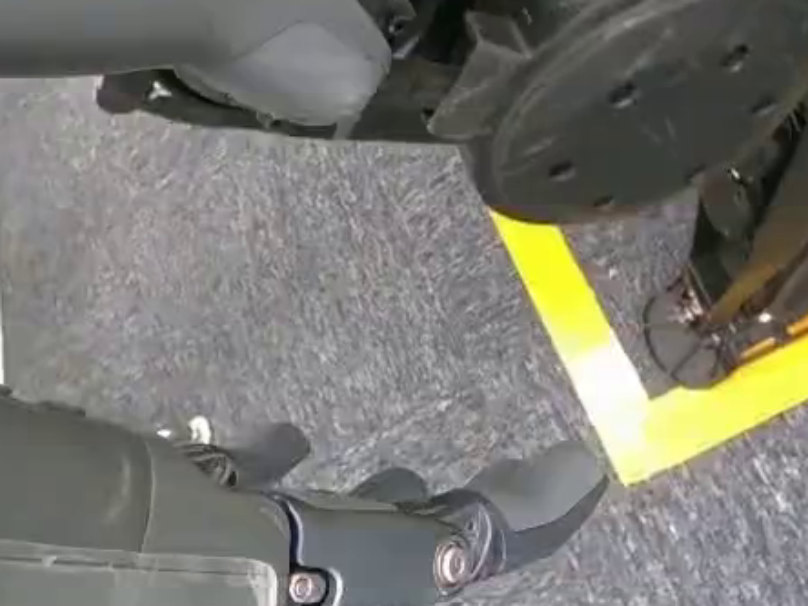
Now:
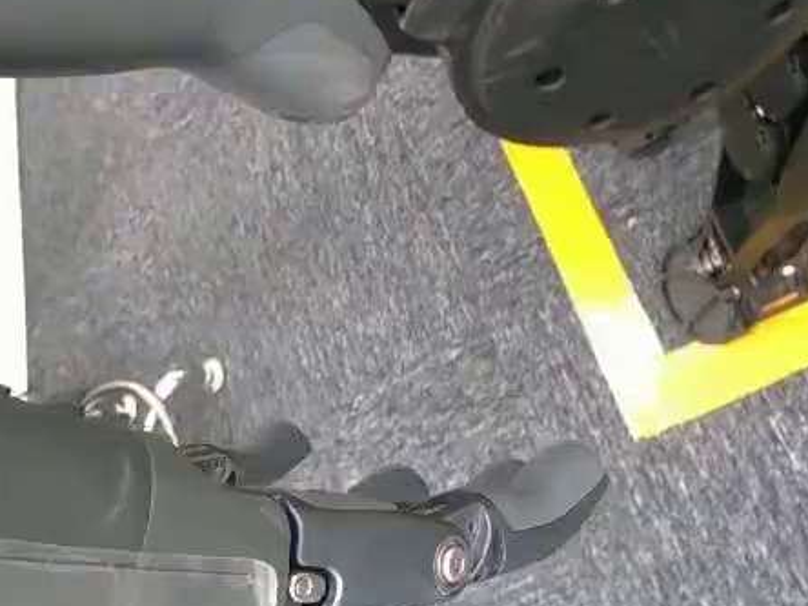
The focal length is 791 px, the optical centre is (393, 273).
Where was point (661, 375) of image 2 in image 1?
[646, 421]
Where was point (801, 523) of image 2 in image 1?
[790, 562]
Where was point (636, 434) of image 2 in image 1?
[625, 479]
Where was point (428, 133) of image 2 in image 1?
[410, 190]
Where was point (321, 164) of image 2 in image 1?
[304, 222]
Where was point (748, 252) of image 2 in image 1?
[727, 301]
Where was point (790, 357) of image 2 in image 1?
[770, 401]
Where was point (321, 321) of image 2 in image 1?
[308, 376]
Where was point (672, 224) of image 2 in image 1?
[651, 274]
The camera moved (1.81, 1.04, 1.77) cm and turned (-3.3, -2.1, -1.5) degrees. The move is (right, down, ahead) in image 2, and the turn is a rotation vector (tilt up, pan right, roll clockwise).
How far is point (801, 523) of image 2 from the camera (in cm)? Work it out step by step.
Match in image 1: (790, 562)
Lens distortion: small
Corrected for the turn = (790, 562) rotated by (3.3, 2.1, 1.5) degrees = (812, 527)
Disparity in x = 812 − 801 = 11 px
Pixels from centre = 812 − 393 = 419 px
Depth = (focal length × move right − pixels from centre × move ahead) ÷ disparity = (791 × 1.81 − 419 × 1.77) ÷ 11 = (1431.71 − 741.63) ÷ 11 = 690.08 ÷ 11 = 62.7 cm
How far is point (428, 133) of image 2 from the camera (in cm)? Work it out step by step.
Match in image 1: (410, 190)
Lens distortion: small
Corrected for the turn = (410, 190) rotated by (3.3, 2.1, 1.5) degrees = (442, 144)
Disparity in x = 442 − 428 = 14 px
Pixels from centre = 442 − 393 = 49 px
Depth = (focal length × move right − pixels from centre × move ahead) ÷ disparity = (791 × 1.81 − 49 × 1.77) ÷ 14 = (1431.71 − 86.73) ÷ 14 = 1344.98 ÷ 14 = 96.1 cm
